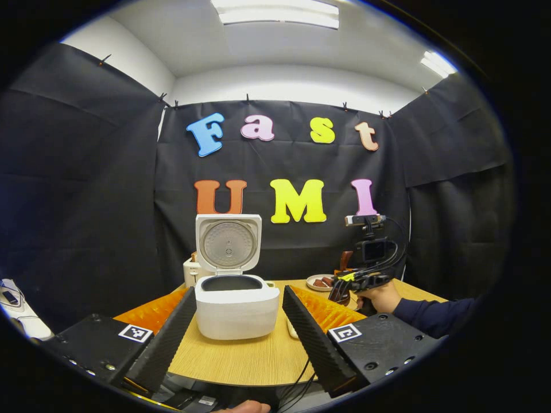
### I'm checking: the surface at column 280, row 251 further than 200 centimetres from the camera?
No

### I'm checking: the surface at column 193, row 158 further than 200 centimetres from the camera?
No

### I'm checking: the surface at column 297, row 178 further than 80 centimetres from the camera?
Yes

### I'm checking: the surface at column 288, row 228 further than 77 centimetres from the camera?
Yes

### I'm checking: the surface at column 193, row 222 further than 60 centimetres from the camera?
Yes

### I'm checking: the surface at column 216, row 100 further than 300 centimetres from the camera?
No

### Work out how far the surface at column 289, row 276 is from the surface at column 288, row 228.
34.8 centimetres

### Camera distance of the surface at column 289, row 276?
105.9 centimetres

